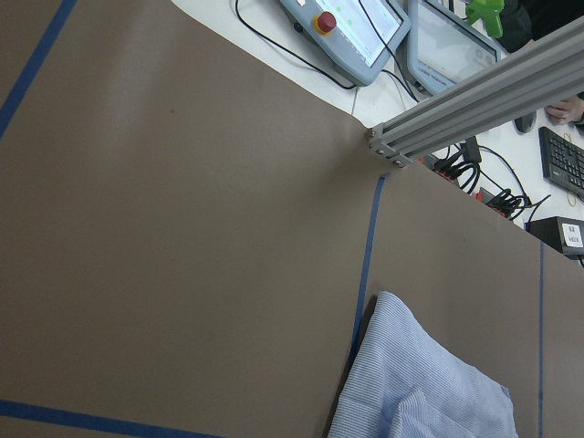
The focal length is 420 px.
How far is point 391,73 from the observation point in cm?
79.5

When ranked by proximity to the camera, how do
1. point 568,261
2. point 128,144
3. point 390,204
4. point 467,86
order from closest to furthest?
point 128,144 → point 467,86 → point 390,204 → point 568,261

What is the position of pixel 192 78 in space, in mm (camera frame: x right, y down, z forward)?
(-105, -149, 442)

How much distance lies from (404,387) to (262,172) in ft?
0.983

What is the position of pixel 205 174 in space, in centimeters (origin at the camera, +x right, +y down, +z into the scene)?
(-8.7, -4.7, 42.9)

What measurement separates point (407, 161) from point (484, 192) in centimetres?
37.3

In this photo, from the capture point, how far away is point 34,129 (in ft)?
1.150

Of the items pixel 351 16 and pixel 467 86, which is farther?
pixel 351 16

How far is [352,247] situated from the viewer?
516 mm

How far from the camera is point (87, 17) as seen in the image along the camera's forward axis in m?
0.394

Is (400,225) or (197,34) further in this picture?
(400,225)

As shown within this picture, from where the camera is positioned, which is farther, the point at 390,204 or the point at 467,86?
the point at 390,204

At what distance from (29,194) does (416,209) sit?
1.517ft

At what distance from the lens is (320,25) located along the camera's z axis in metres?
0.658

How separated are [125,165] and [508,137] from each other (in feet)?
2.966

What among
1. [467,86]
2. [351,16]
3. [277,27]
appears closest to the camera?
[467,86]

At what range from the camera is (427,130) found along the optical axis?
508 millimetres

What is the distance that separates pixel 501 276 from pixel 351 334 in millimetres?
327

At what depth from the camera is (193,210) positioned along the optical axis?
413 millimetres

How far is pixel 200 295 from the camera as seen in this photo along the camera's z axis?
1.311 ft

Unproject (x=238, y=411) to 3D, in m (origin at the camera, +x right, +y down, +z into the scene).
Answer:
(-0.050, 0.178, 0.396)

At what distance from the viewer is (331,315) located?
47.9 cm

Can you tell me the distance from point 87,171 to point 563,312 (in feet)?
2.629
